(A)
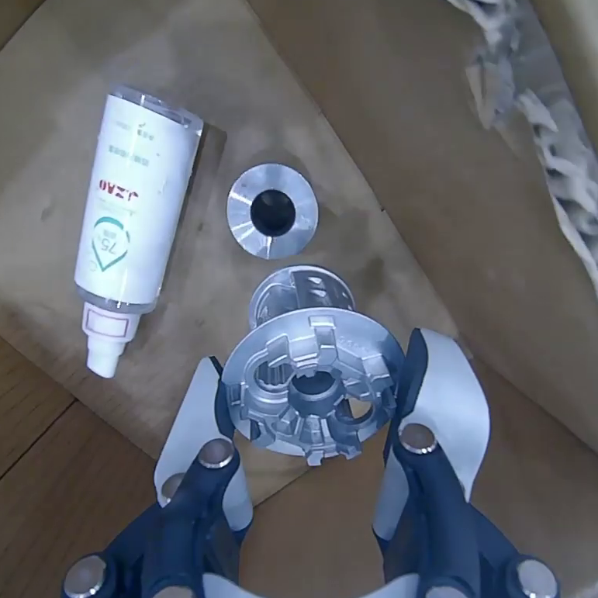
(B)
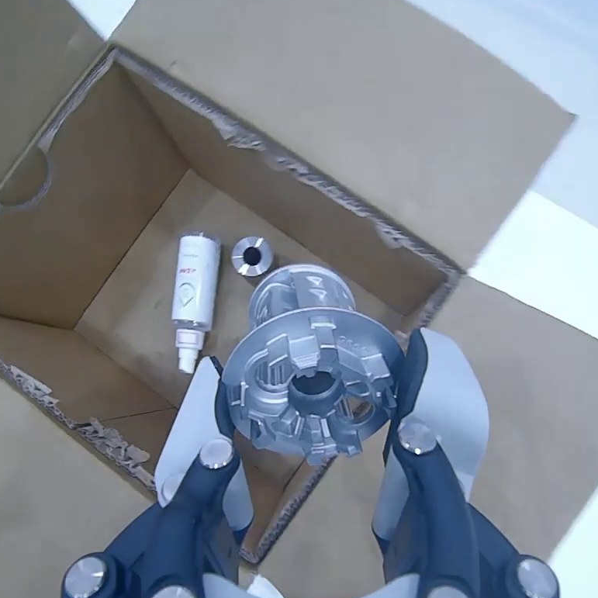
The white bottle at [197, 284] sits 0.370 m from the camera.
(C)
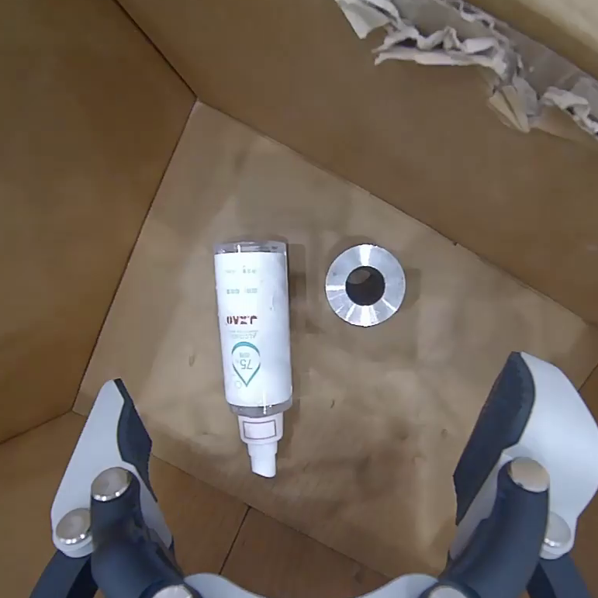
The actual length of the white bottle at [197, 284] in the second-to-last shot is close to 0.138 m.
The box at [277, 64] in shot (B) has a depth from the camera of 0.265 m.
